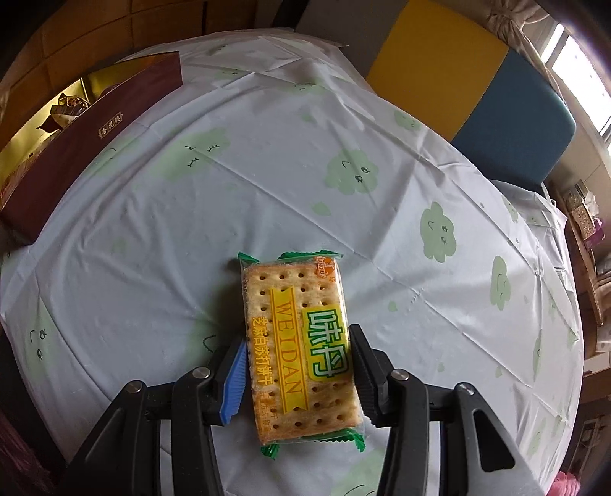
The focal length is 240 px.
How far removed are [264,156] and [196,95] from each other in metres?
0.148

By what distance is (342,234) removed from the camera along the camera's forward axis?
0.158 meters

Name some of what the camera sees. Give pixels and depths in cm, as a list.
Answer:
- cracker pack (300, 351): 10.0 cm
- tablecloth (267, 172): 16.6 cm

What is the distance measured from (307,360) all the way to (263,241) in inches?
3.03

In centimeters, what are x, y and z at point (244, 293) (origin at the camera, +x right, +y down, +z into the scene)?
(-2.7, 1.3, 11.2)

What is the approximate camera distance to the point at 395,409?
0.211 feet

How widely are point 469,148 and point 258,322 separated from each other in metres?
0.879

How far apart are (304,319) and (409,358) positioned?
8.1cm

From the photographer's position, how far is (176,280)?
0.396 ft

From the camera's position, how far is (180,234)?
0.132 m

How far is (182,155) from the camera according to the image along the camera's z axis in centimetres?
15.7

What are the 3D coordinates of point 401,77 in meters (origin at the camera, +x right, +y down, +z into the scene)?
(0.348, -0.645, 0.550)

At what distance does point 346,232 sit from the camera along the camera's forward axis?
159 millimetres

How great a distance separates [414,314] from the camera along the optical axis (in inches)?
5.72

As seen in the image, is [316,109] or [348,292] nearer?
[348,292]

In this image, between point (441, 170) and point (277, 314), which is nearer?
point (277, 314)

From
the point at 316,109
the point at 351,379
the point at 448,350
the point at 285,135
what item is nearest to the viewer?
the point at 351,379

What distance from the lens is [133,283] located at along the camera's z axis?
0.113m
